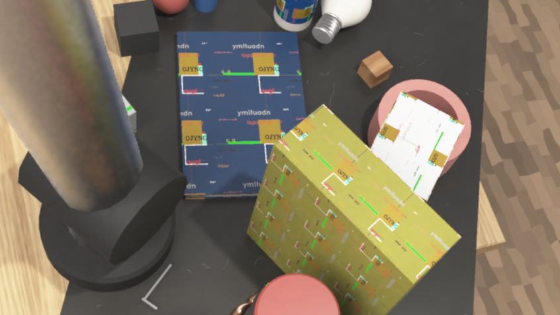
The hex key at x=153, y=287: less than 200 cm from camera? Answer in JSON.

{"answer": true}

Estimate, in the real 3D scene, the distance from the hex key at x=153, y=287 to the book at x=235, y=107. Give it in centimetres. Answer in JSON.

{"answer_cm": 21.7}

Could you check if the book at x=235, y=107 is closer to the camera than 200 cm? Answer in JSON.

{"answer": true}

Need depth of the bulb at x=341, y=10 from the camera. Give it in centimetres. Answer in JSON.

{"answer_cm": 96.7}

